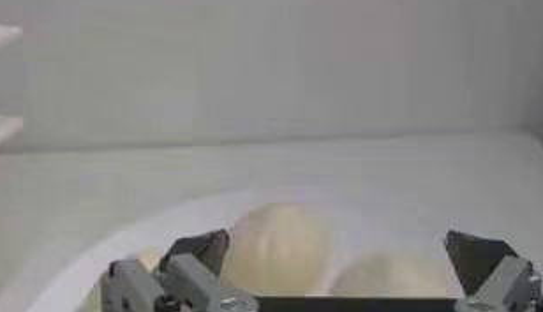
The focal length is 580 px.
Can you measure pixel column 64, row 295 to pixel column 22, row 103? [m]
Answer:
Roughly 0.337 m.
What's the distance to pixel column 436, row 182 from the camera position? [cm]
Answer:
Roughly 58.4 cm.
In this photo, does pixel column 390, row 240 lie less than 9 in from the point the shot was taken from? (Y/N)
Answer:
N.
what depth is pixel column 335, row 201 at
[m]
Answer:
Roughly 0.554 m.
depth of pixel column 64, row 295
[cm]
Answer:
Roughly 40.5 cm.
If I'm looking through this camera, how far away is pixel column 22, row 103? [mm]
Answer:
Roughly 669 mm.
